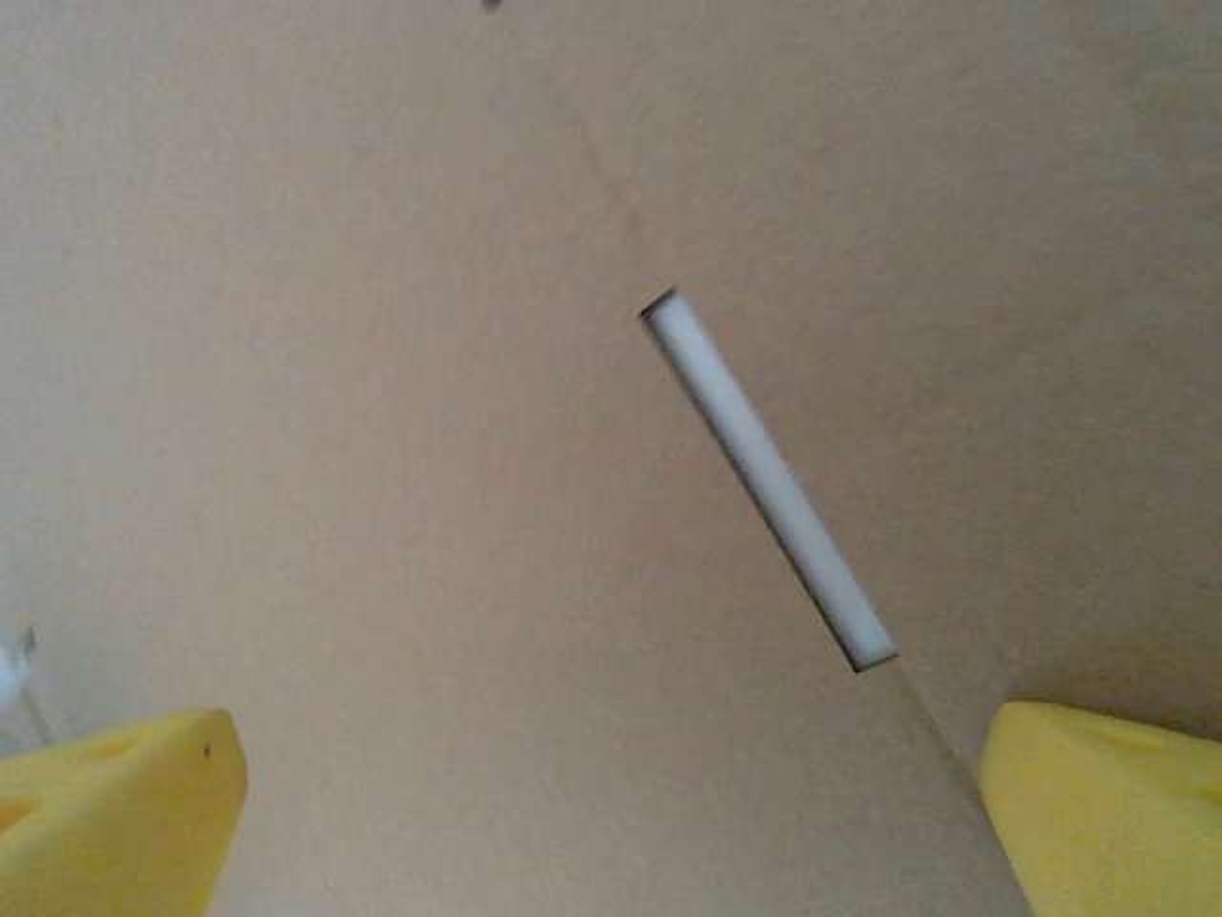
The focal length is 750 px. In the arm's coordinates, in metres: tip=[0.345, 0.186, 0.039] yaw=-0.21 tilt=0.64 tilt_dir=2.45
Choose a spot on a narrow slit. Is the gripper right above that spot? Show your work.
Narrow slit: pixel (680, 335)
Going straight down, the gripper lands at: (711, 662)
Offset right in the picture ≈ -0.005 m
Offset up in the picture ≈ 0.050 m
Picture right, in the arm's axes = (cos(yaw), sin(yaw)) = (cos(-0.21), sin(-0.21)) = (0.978, -0.208)
Picture up, in the arm's axes = (-sin(yaw), cos(yaw)) = (0.208, 0.978)
Move = offset right * picture right + offset up * picture up = -0.005 * (0.978, -0.208) + 0.050 * (0.208, 0.978) = (0.006, 0.050) m
New position = tip + move = (0.345, 0.186) + (0.006, 0.050) = (0.351, 0.236) m
Distance to move = sqrt(0.006^2 + 0.050^2) = 0.050 m
Lined up (within 0.02 m)? 0.050 >= 0.02, so no
